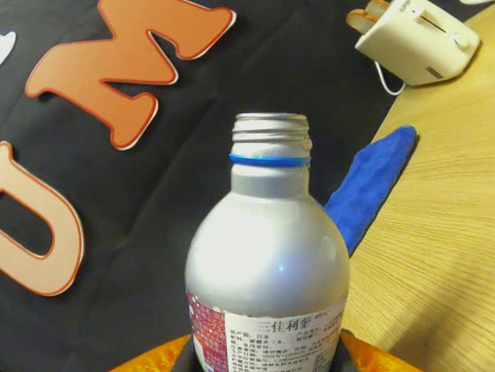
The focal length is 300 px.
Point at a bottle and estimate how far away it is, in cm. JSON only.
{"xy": [268, 256], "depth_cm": 8.8}
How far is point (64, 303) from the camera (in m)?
0.51
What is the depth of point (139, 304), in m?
0.53
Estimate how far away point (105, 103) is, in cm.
45.3
